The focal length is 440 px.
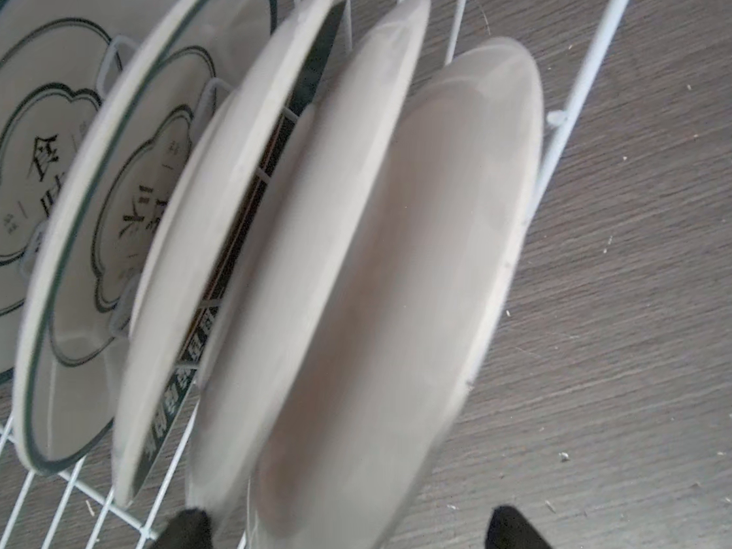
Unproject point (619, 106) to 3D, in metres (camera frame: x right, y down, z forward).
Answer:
(0.126, -0.078, 0.231)

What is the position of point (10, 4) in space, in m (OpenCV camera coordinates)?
(-0.099, -0.070, 0.117)

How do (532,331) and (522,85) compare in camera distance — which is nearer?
(522,85)

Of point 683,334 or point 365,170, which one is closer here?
point 365,170

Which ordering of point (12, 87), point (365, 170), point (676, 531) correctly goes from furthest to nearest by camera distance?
point (676, 531)
point (12, 87)
point (365, 170)

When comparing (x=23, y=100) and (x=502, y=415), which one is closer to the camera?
(x=23, y=100)

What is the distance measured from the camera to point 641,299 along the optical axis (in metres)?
0.222

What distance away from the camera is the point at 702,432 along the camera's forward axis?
214 mm

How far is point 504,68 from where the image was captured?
10.3 centimetres

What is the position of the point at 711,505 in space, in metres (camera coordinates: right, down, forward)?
(0.159, 0.101, 0.211)

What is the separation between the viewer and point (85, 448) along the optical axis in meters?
0.148

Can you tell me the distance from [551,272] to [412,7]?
16.4 cm

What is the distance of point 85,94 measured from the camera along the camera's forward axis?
16.0 centimetres

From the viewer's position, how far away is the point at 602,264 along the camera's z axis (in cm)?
22.5

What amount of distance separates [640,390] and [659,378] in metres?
0.010

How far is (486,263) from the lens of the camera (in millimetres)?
77

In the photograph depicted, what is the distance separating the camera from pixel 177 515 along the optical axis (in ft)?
0.290

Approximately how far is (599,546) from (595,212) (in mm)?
152

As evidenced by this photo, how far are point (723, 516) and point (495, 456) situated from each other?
10.2cm

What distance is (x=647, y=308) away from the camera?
0.221 metres

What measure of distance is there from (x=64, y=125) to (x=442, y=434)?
16.7 centimetres

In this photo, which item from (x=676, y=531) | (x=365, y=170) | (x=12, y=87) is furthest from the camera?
(x=676, y=531)

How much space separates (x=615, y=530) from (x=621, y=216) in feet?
0.466
